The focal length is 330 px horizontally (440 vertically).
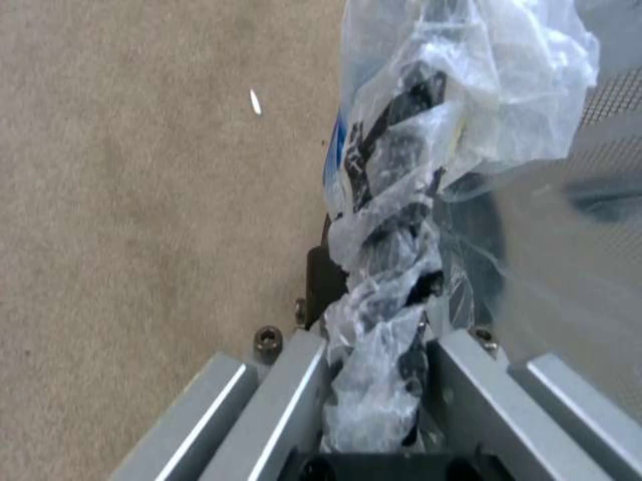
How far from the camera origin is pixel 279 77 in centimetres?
47.1

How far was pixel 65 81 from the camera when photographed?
0.42m

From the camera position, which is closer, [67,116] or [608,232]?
[608,232]

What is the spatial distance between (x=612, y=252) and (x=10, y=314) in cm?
57.6

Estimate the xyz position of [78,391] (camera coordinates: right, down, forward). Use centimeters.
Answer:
(-28.5, 13.1, 37.5)

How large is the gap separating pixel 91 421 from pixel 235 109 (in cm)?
34.3

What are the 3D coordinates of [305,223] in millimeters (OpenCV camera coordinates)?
(-21, -20, 460)

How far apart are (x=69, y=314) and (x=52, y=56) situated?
254 millimetres

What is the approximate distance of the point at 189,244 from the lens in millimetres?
423

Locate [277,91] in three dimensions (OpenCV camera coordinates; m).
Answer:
(-0.062, -0.164, 0.469)

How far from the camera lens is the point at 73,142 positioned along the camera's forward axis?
0.41m

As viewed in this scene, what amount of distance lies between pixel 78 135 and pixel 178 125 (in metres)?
0.12

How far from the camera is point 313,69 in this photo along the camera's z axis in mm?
480

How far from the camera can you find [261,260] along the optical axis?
44.0 cm

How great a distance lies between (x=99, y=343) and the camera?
0.39 m

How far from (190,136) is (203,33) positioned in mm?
117

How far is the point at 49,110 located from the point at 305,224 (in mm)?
348

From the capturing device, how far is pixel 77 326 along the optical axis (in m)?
0.38

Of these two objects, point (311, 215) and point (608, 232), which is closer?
point (608, 232)

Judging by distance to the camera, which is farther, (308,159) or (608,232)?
(308,159)

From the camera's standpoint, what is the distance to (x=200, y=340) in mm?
411
